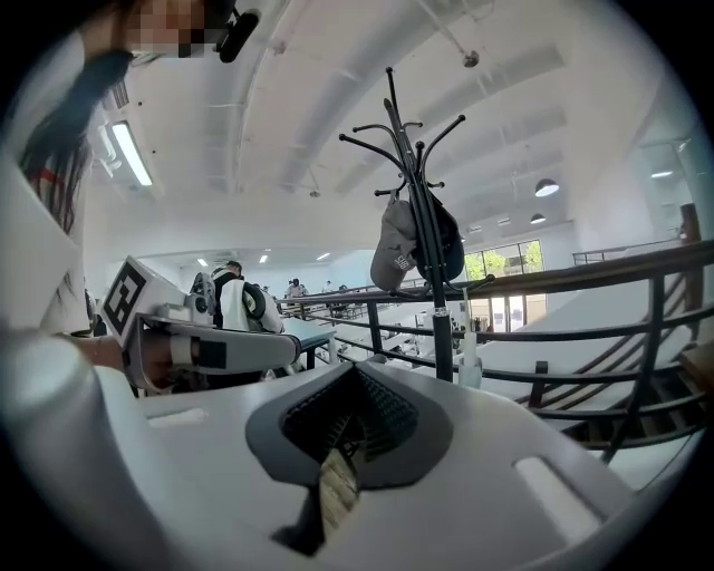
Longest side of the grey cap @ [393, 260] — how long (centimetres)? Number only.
26.7
